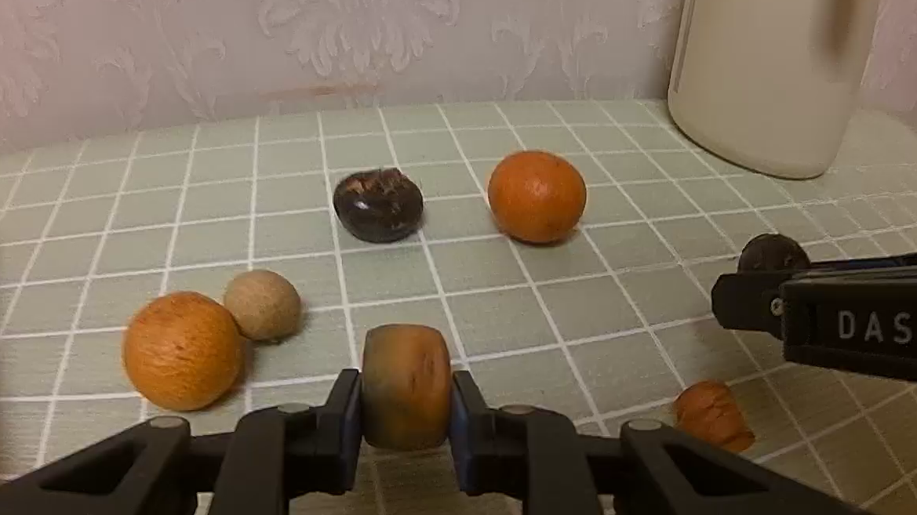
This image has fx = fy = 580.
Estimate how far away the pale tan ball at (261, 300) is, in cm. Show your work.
Physical size ≈ 2.8 cm
Edges: (243, 272), (286, 339)
Apparent size = sqrt((286 - 243)^2 + (339 - 272)^2) = 80 px
Distance from the camera = focal length * physical size / apparent size = 580 * 2.8 / 80 = 20.3 cm
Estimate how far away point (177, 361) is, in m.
0.165
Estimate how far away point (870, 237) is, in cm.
27.3
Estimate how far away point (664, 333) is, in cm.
21.5
